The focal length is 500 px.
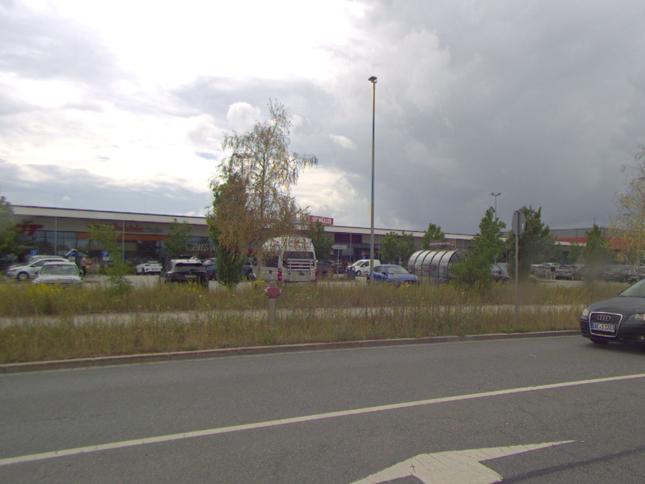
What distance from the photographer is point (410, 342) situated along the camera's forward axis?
9.16m

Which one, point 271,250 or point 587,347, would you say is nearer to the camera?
point 587,347

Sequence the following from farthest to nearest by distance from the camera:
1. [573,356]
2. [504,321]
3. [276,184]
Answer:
[276,184] > [504,321] > [573,356]

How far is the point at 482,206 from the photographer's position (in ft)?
145

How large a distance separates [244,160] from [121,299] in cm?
569

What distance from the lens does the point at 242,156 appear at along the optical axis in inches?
669

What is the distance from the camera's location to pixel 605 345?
8.93 m

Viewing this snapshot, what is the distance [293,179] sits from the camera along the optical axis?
17.4 meters

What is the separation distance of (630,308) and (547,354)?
2.38 m

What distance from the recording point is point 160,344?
8.26 m

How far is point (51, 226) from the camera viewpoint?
56522 mm

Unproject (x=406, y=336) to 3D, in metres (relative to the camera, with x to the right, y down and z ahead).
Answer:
(1.63, 1.76, 9.55)

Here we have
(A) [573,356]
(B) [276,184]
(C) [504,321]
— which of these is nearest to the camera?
(A) [573,356]

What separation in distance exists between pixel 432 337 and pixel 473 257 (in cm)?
997

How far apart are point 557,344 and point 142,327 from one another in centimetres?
752

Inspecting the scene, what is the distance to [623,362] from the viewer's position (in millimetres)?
7288

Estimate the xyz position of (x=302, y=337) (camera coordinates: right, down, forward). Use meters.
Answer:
(-0.34, 1.65, 9.04)

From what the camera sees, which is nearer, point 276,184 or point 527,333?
point 527,333

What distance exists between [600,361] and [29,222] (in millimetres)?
59414

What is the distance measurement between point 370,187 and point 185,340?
1800 centimetres

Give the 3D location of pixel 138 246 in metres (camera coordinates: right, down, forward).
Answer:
(-23.84, 0.60, 67.29)

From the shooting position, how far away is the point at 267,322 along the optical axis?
930 centimetres

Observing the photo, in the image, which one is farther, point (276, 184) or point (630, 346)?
point (276, 184)
